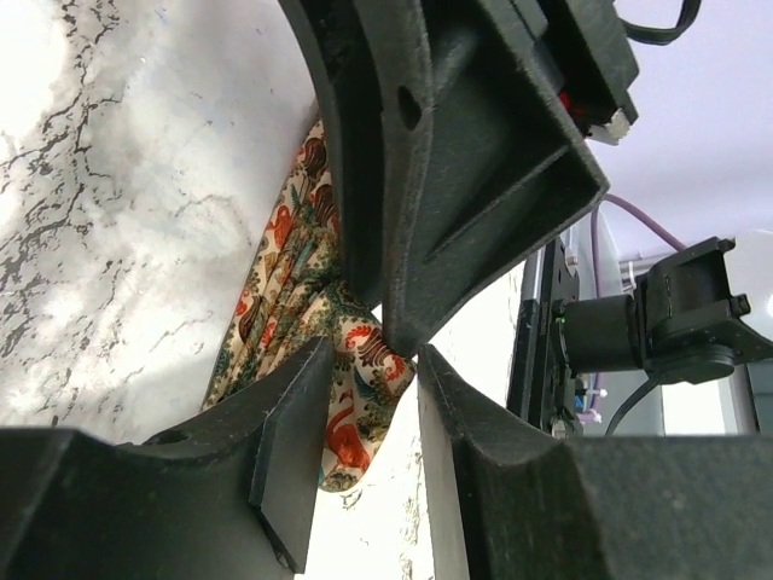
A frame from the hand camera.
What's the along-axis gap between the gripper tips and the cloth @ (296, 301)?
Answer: 2.1 cm
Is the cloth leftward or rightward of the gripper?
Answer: left
